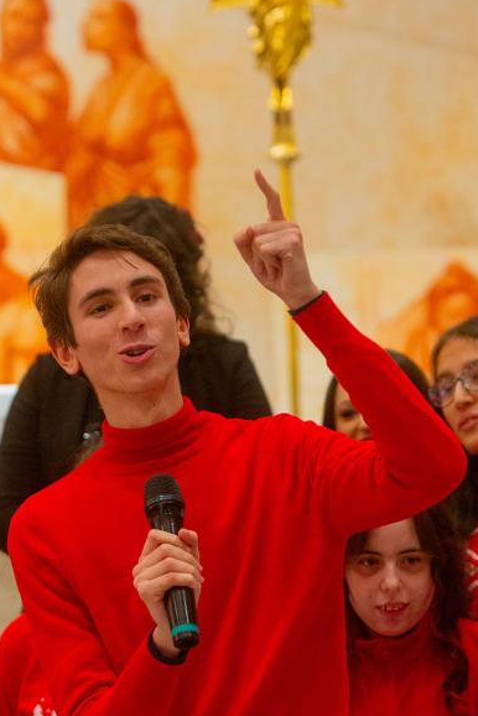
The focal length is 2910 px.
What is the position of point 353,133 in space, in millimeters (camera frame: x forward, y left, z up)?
(18935, -745, 1462)

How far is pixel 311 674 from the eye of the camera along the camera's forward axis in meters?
3.94

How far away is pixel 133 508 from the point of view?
407cm

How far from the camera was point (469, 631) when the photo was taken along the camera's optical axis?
5.52 meters

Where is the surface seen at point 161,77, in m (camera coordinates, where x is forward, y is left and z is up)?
(17.87, 0.47, 1.72)

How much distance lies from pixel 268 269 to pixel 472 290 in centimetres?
1549

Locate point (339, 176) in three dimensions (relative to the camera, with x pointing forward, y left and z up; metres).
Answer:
(18.88, -0.66, 1.18)

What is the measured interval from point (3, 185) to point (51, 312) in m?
12.8

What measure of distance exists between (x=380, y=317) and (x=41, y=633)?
48.1 ft

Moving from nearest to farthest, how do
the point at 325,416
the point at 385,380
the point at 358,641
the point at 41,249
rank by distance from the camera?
1. the point at 385,380
2. the point at 358,641
3. the point at 325,416
4. the point at 41,249

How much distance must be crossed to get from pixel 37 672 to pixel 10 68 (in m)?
11.8

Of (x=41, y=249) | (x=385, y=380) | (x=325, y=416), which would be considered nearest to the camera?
(x=385, y=380)

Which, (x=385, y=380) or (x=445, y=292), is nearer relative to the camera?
(x=385, y=380)

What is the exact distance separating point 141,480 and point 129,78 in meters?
13.7

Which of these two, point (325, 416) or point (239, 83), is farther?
point (239, 83)

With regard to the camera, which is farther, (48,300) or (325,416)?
(325,416)

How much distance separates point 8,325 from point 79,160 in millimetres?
1283

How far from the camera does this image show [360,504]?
3910mm

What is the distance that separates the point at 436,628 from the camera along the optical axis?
18.1ft

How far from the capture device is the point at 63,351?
4367 millimetres

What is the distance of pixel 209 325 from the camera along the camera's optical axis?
22.2ft

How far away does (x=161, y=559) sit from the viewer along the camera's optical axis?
3444 mm

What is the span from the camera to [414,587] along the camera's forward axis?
5.47 meters
